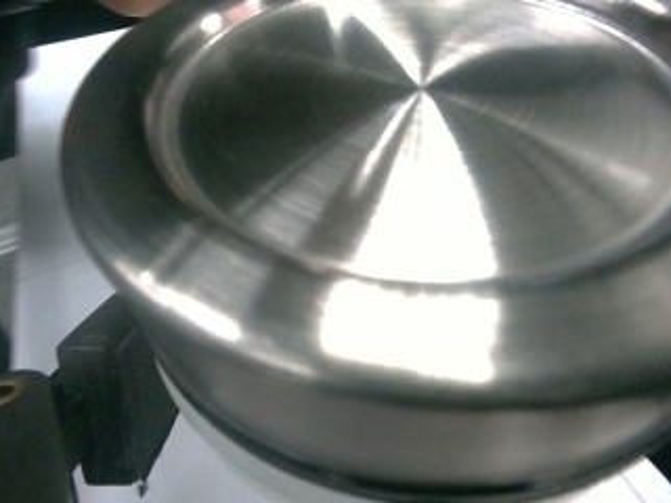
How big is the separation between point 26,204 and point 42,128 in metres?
0.075

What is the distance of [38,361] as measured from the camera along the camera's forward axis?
7.85 inches

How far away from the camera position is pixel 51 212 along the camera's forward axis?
0.259 metres

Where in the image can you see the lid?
(422, 210)

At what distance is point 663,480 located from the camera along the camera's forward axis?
153 mm

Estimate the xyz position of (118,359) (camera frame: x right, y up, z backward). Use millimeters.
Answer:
(-33, -17, -70)

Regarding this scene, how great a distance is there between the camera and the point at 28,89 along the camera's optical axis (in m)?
0.342

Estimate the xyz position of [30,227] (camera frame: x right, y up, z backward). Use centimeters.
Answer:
(-16.8, 1.3, -25.2)

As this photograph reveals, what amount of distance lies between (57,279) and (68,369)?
18.4cm

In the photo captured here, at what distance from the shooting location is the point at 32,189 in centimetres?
27.2

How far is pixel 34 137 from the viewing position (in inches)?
11.98

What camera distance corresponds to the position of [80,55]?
0.369 m

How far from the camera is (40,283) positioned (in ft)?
0.744
